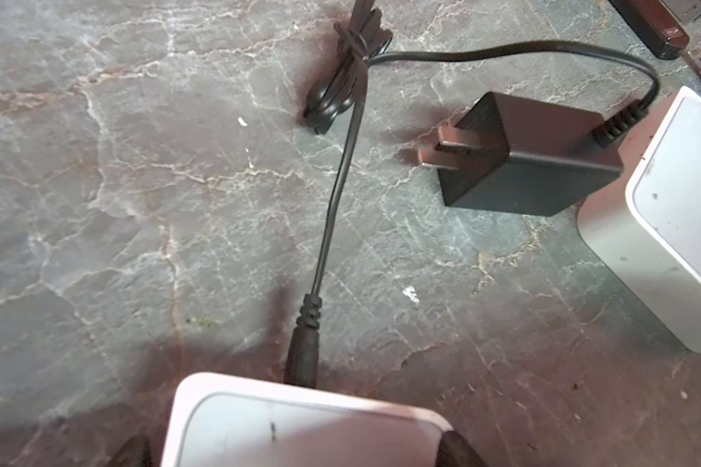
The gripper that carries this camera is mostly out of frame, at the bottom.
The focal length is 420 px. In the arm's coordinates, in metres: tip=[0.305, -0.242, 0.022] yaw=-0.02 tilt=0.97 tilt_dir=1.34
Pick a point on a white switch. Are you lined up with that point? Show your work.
White switch: at (283, 431)
Going straight down, the gripper lands at: (290, 462)
Gap right in the image ~ -0.003 m
Gap up in the image ~ 0.006 m
Image right, in the arm's axes = (cos(yaw), sin(yaw)) = (cos(-0.02), sin(-0.02)) = (1.000, -0.020)
Image up, in the arm's axes = (-sin(yaw), cos(yaw)) = (0.020, 1.000)
Move = gap right * image right + gap up * image up = -0.003 * (1.000, -0.020) + 0.006 * (0.020, 1.000) = (-0.003, 0.006) m
New position = tip + move = (0.305, -0.242) + (-0.003, 0.006) = (0.302, -0.236) m
Length of the move = sqrt((-0.003)**2 + 0.006**2) = 0.007 m
Lined up (within 0.02 m)? 0.007 < 0.02, so yes
